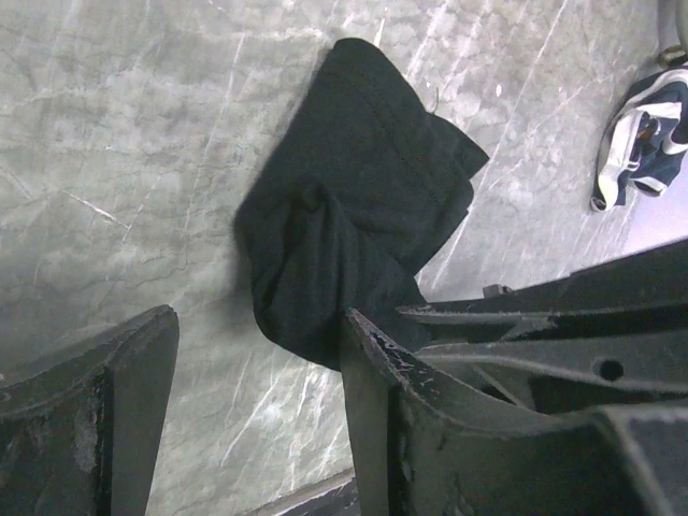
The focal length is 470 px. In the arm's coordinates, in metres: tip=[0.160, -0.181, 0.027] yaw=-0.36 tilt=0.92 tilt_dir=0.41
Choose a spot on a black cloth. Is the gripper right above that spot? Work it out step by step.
Black cloth: at (354, 209)
Going straight down, the gripper lands at: (216, 296)
Error right in the image ≈ 0.061 m
Error up in the image ≈ 0.026 m
Image right, in the arm's axes = (cos(yaw), sin(yaw)) = (cos(-0.36), sin(-0.36)) = (0.936, -0.352)
Image up, in the arm's axes = (-sin(yaw), cos(yaw)) = (0.352, 0.936)
Move = error right × image right + error up × image up = 0.061 × (0.936, -0.352) + 0.026 × (0.352, 0.936) = (0.066, 0.003) m
New position = tip + move = (0.160, -0.181) + (0.066, 0.003) = (0.226, -0.178) m
Length of the move = √(0.066² + 0.003²) = 0.066 m
Lined up (within 0.02 m)? 0.066 ≥ 0.02, so no
